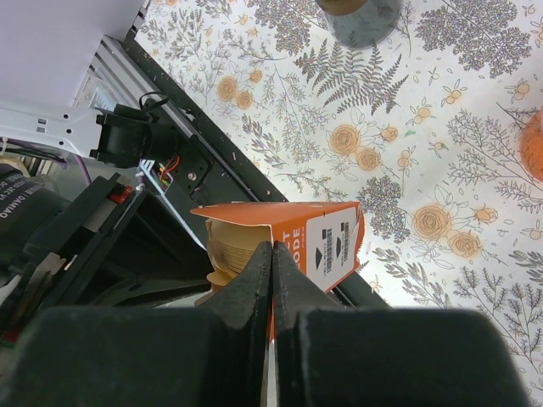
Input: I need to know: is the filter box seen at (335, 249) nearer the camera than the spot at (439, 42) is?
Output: yes
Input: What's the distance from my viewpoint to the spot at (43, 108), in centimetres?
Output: approximately 39.8cm
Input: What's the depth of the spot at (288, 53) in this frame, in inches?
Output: approximately 18.5in
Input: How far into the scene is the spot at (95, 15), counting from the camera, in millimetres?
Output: approximately 649mm
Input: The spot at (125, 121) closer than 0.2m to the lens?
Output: no
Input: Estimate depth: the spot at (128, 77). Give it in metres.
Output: approximately 0.648m
